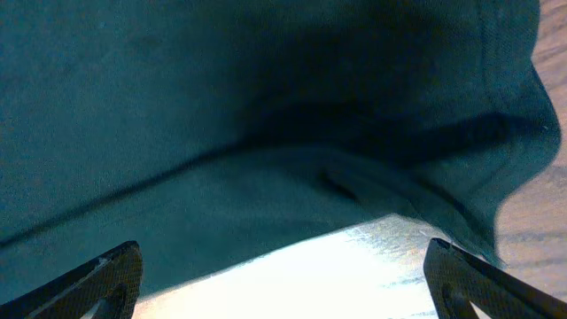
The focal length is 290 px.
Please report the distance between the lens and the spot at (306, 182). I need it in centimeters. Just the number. 16.5
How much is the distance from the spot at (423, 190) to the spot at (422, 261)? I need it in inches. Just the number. 1.6
